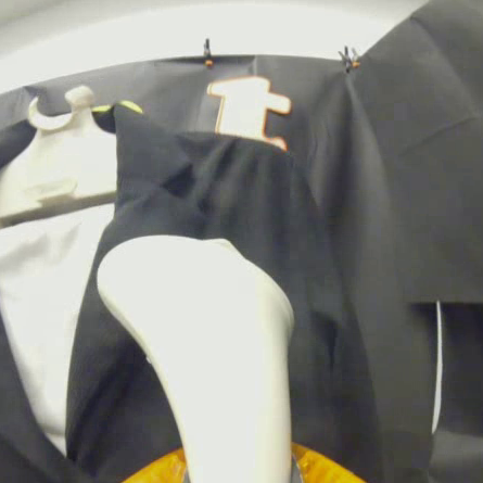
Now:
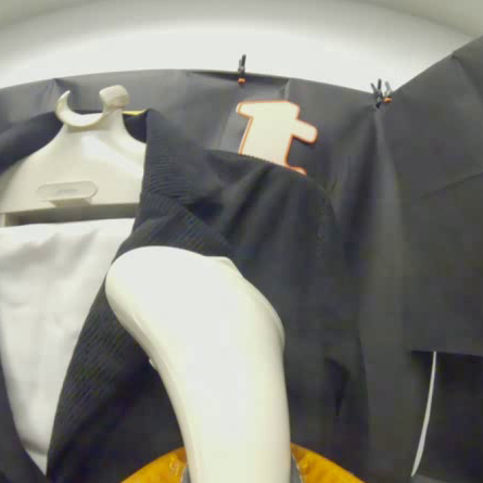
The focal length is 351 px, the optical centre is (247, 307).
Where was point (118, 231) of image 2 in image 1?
[102, 218]
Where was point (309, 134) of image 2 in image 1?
[283, 105]
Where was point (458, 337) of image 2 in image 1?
[456, 285]
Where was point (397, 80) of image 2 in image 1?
[363, 45]
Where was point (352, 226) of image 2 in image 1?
[338, 190]
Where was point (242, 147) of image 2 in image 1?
[218, 125]
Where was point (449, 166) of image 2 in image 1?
[424, 122]
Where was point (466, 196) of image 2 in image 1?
[444, 150]
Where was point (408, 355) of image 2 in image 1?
[409, 309]
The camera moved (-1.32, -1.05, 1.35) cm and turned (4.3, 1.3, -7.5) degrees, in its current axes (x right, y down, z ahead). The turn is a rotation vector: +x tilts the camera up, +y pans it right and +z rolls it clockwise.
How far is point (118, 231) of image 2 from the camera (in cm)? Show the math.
Match in image 1: (102, 218)
Lens distortion: too large to triangulate
Depth ≈ 20.6 cm
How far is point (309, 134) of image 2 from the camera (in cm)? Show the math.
Match in image 1: (283, 105)
Lens distortion: too large to triangulate
Depth ≈ 73.1 cm
